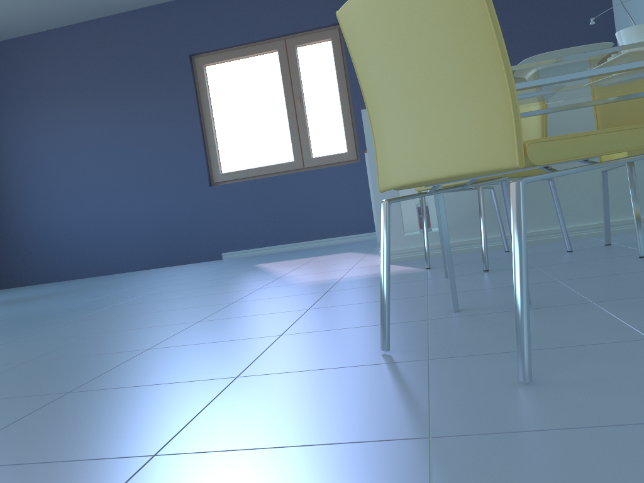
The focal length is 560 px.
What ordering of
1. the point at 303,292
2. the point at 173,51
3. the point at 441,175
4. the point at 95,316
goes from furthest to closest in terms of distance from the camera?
the point at 173,51, the point at 95,316, the point at 303,292, the point at 441,175

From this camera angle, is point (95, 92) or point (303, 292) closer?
point (303, 292)

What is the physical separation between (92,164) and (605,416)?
5.63 metres

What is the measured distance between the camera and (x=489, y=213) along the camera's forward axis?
110 inches

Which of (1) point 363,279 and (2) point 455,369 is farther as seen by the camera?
(1) point 363,279

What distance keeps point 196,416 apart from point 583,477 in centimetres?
61

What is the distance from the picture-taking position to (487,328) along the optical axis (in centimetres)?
123

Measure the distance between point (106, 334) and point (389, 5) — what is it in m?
1.47

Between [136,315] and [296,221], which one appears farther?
[296,221]

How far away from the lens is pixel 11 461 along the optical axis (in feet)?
2.79

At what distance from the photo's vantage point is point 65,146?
5.61 meters

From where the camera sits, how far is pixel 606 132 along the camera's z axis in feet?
3.17

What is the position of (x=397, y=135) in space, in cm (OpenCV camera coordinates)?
(14, -20, 107)

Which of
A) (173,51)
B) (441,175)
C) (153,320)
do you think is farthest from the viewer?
(173,51)

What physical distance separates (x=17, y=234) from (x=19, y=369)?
191 inches

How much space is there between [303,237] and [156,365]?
3.90 meters

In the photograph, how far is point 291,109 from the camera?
5200 millimetres

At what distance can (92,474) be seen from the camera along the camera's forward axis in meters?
0.76

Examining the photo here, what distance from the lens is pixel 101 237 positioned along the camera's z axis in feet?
18.4

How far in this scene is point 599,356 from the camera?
94cm

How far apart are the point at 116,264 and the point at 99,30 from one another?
230 centimetres

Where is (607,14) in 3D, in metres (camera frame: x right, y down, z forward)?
(2.36, -1.87, 4.61)

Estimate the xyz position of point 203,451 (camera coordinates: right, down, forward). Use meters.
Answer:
(-0.17, 0.29, 0.78)
